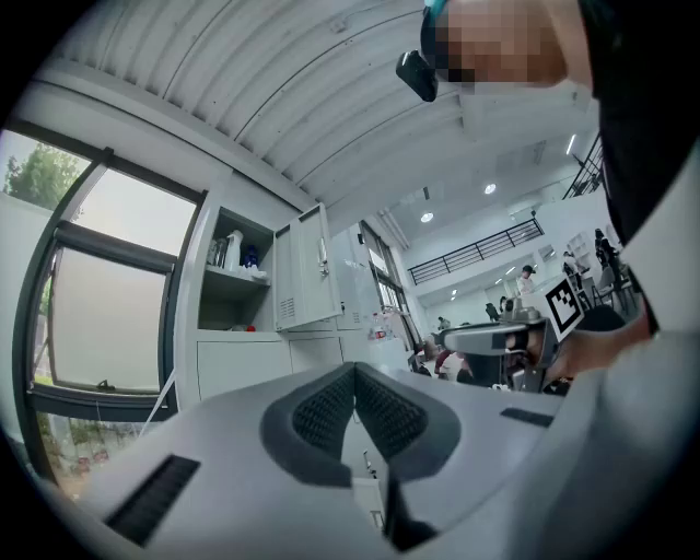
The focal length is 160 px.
**Give me the depth of the spot at (278,142).**
1.11 meters

**From where the camera sits, does the spot at (469,278) lie nearer than the spot at (323,238)?**
no

**please estimate depth for the spot at (457,247)**
4.99 meters

